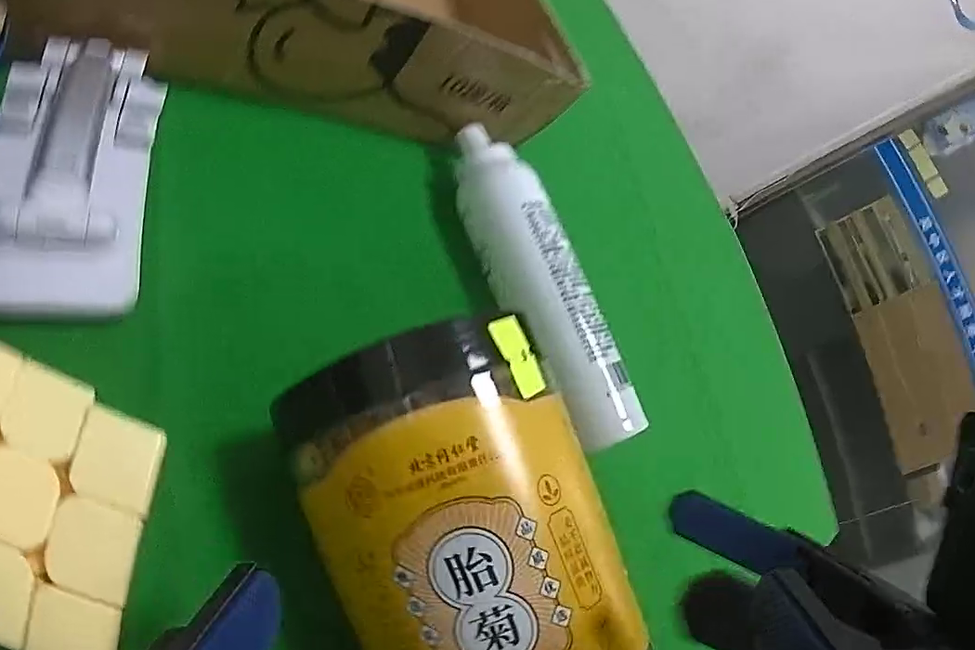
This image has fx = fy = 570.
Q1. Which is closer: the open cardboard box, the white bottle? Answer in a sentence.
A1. Of the open cardboard box and the white bottle, the lower depth value goes to the open cardboard box.

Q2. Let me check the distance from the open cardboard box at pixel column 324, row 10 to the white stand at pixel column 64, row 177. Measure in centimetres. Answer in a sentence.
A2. Measured in 3D, the distance from the open cardboard box to the white stand is 12 cm.

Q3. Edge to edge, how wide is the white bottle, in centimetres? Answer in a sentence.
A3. To fit around the white bottle, the fingers should spread 4 cm.

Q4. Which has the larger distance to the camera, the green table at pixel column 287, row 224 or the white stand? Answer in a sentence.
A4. Out of the green table and the white stand, the one further from the camera is the green table.

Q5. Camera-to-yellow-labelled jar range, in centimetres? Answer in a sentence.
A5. Along the camera's viewing axis, the yellow-labelled jar is 14 cm out.

